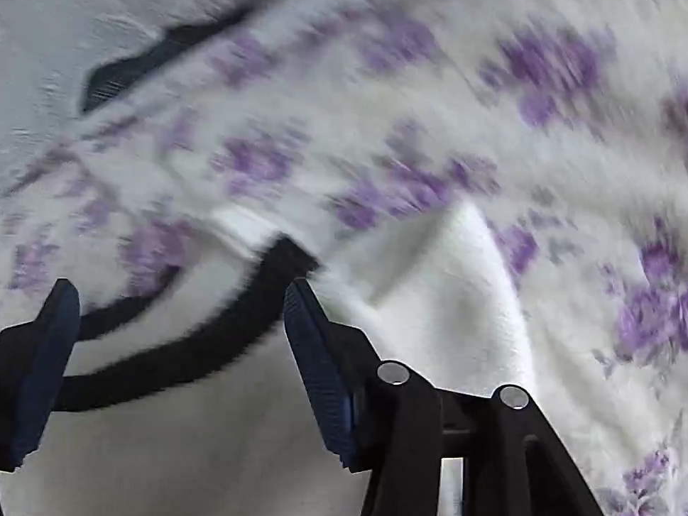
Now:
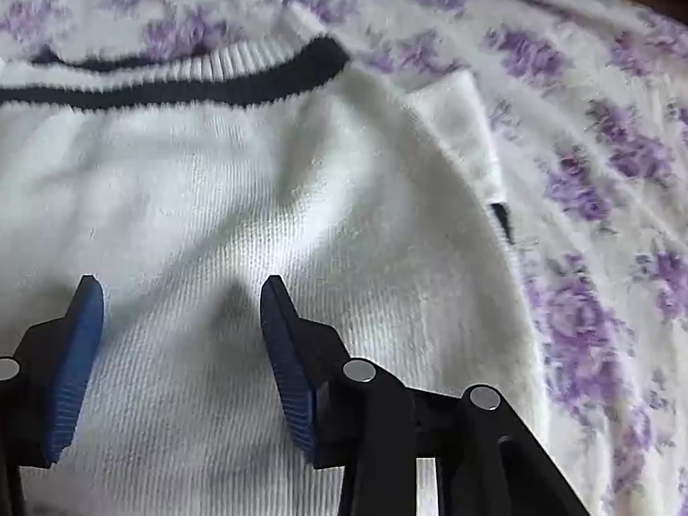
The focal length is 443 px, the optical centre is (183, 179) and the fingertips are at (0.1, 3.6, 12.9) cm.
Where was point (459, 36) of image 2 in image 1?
[447, 99]
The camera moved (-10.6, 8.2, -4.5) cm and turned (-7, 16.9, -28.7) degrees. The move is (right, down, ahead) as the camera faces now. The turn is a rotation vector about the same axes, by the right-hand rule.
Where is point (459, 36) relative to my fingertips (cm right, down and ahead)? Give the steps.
Match in image 1: (447, 99)
Lens distortion: too large to triangulate
Estimated depth ≈ 22.8 cm
Right of the camera ≈ 17.4 cm
Down from the camera ≈ -9.0 cm
From the fingertips = (right, down, depth) - fingertips = (17.4, -9.0, 22.8) - (0.1, 3.6, 12.9) = (17.3, -12.6, 9.9) cm
Between the fingers? no
